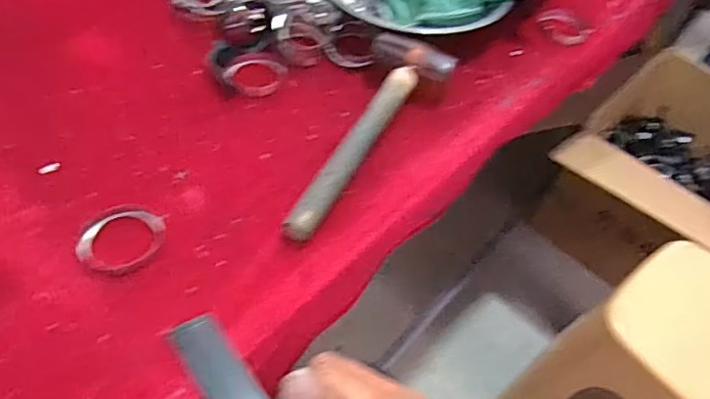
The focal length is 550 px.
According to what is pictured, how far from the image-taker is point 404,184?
60.6 cm

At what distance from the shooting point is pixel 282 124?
65.6 cm

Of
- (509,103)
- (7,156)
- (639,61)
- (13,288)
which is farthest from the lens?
(639,61)

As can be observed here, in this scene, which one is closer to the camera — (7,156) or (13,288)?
(13,288)

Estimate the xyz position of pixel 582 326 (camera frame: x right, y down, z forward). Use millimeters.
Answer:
(374, 208, 910)

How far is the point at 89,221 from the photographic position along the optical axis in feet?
1.760

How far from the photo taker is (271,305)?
504mm

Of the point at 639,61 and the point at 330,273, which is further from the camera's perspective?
the point at 639,61

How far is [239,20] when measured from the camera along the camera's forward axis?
2.440 ft

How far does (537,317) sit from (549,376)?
38.5 cm

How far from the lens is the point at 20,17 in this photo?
2.387 feet

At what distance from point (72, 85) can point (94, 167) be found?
0.151 m

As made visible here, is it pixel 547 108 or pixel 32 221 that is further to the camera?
pixel 547 108

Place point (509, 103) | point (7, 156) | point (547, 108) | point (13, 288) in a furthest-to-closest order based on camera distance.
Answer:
point (547, 108)
point (509, 103)
point (7, 156)
point (13, 288)

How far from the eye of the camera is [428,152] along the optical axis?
25.09 inches

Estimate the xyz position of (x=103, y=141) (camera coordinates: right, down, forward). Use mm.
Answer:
(-280, -65, 614)

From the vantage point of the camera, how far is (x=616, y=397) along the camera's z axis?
0.910 m

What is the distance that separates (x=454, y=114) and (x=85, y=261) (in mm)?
438

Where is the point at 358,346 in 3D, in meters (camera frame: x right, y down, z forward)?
(0.008, 0.354, 1.332)

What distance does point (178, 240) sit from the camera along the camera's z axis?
536 mm

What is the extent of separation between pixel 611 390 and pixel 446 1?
67.5cm

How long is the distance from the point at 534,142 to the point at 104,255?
114.4 centimetres

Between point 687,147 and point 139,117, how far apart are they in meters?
1.377
